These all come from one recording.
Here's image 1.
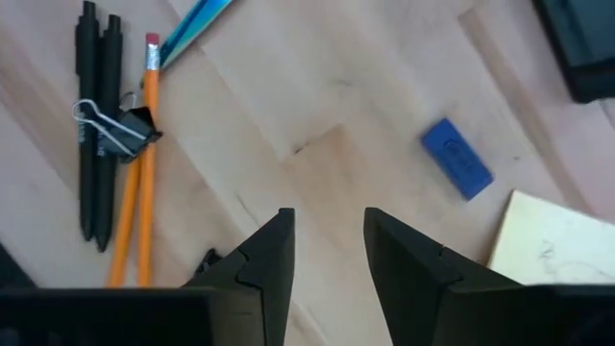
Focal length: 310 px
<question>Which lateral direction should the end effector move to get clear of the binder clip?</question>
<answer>Right</answer>
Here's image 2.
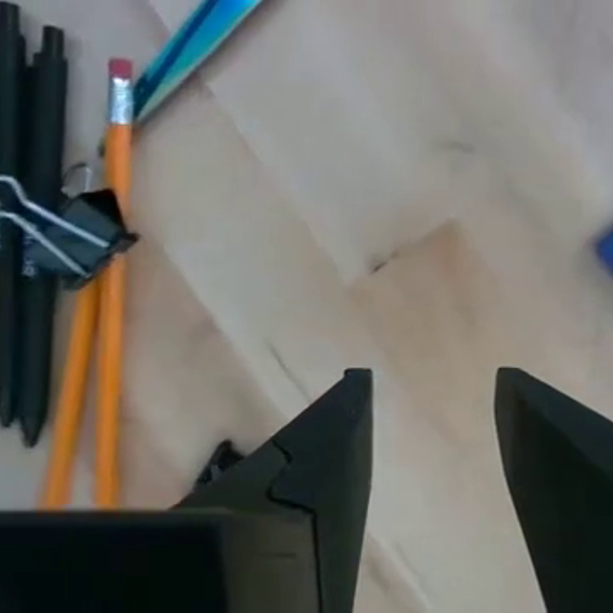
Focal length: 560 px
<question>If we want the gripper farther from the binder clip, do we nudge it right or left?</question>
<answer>Right</answer>
